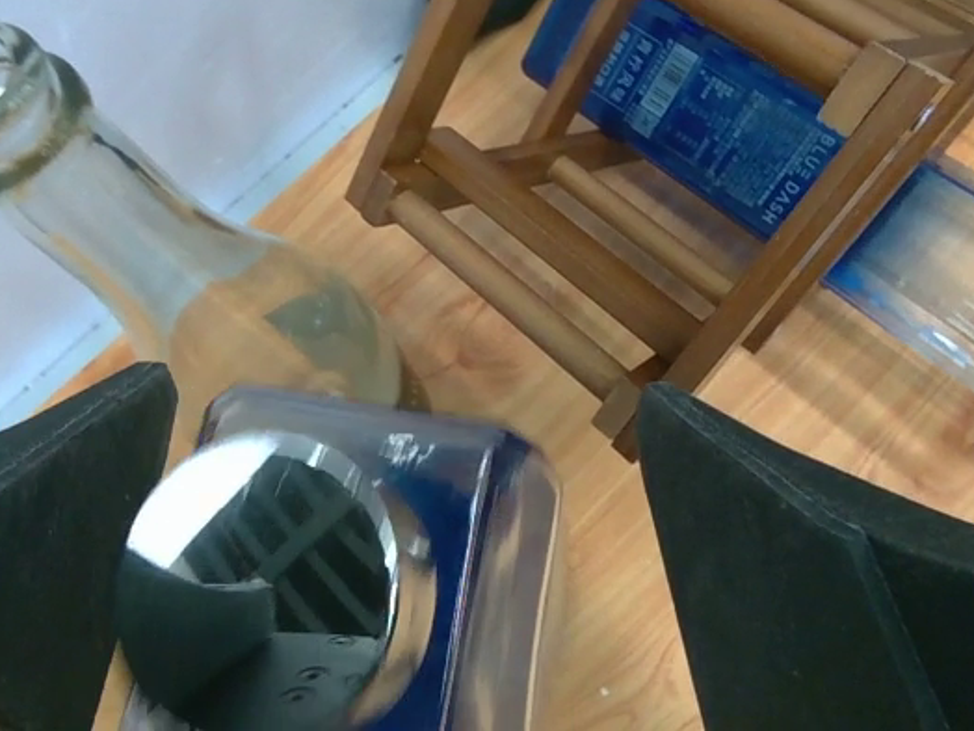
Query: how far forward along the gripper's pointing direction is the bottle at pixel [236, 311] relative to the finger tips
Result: 5.5cm more.
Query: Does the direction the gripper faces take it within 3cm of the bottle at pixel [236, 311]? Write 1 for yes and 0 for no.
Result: 0
